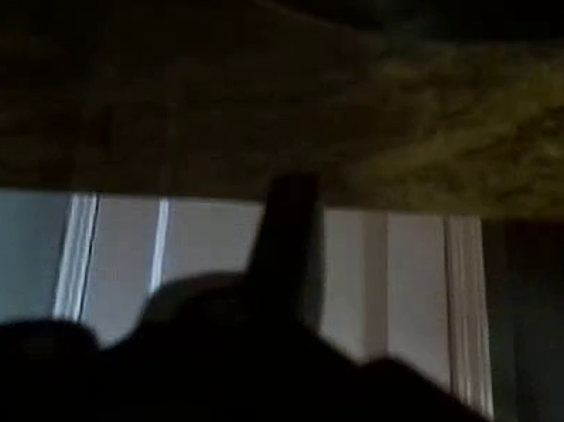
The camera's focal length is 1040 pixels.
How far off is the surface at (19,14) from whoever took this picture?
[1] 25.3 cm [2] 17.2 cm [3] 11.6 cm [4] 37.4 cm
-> 4
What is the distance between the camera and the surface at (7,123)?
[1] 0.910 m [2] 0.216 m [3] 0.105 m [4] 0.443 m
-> 4
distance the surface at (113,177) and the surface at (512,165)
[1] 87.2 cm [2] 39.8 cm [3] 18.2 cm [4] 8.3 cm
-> 3
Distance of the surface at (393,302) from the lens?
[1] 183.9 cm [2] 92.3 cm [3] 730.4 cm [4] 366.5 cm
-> 1
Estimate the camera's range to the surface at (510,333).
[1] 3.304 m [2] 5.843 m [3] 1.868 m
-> 3
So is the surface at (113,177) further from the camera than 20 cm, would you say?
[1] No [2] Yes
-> 2
